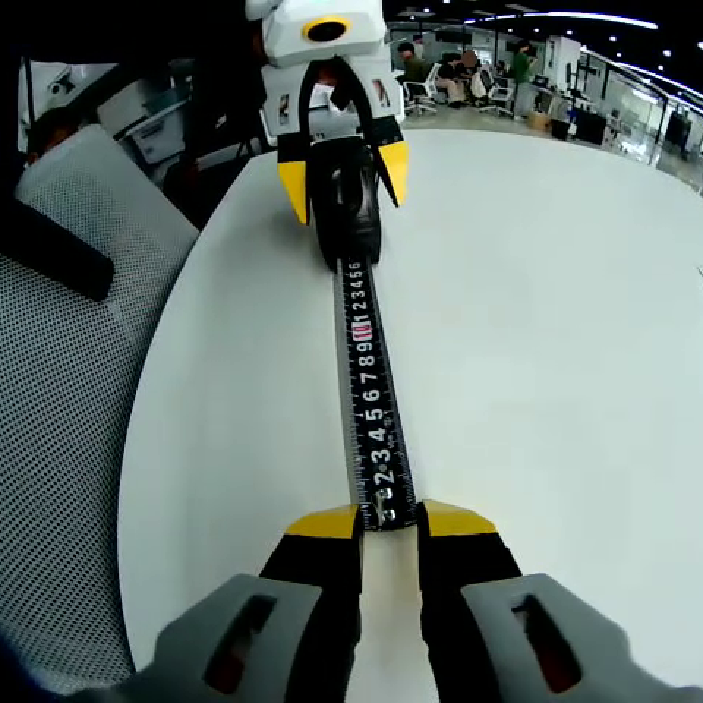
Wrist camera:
> Hey, how wide's the tape measure at (378, 462) (centimeters)?
~2.5 cm.
> Give the depth of the tape measure at (378, 462) relative to the camera. (Unit: centimeters)
~13.1 cm.
